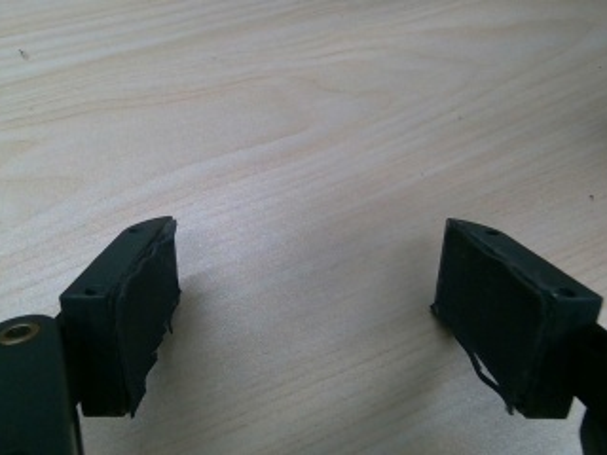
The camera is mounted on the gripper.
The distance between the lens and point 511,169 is 13.4cm.
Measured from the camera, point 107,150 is 12.8cm away.
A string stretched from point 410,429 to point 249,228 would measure 6.5cm.
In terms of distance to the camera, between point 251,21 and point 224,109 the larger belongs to point 251,21.
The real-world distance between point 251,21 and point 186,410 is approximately 14.4cm.
